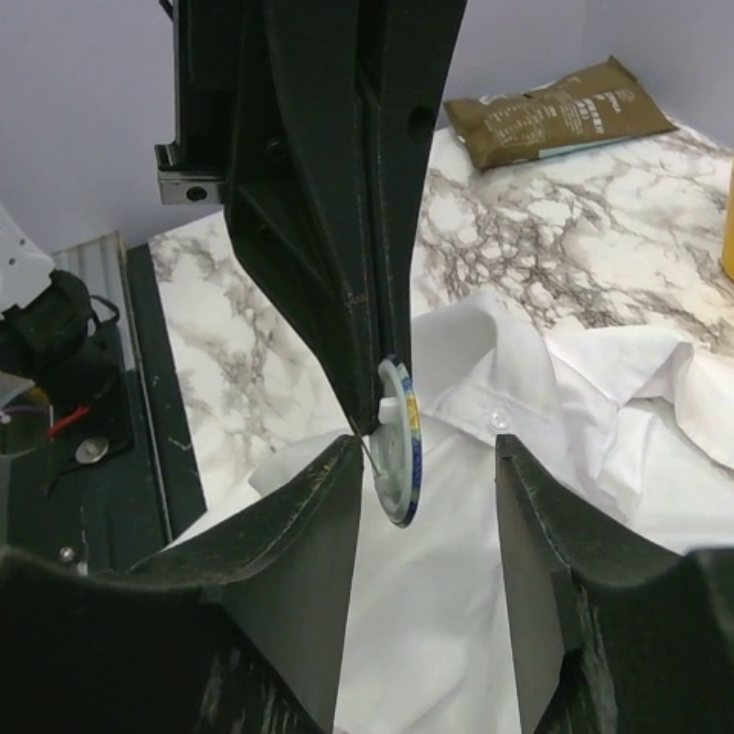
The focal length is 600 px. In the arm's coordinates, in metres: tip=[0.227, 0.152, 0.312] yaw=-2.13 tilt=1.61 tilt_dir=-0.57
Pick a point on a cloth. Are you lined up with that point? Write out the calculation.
Cloth: at (684, 444)
Going straight down, the gripper lands at: (491, 713)
Error right in the picture ≈ 0.162 m
Error up in the picture ≈ 0.189 m
Picture right, in the arm's axes = (cos(yaw), sin(yaw)) = (cos(-2.13), sin(-2.13)) = (-0.531, -0.848)
Picture up, in the arm's axes = (-sin(yaw), cos(yaw)) = (0.848, -0.531)
Move = error right * picture right + error up * picture up = 0.162 * (-0.531, -0.848) + 0.189 * (0.848, -0.531) = (0.074, -0.238) m
New position = tip + move = (0.227, 0.152) + (0.074, -0.238) = (0.301, -0.086) m
Length of the move = sqrt(0.074^2 + (-0.238)^2) = 0.249 m
Lined up (within 0.02 m)? 0.249 >= 0.02, so no
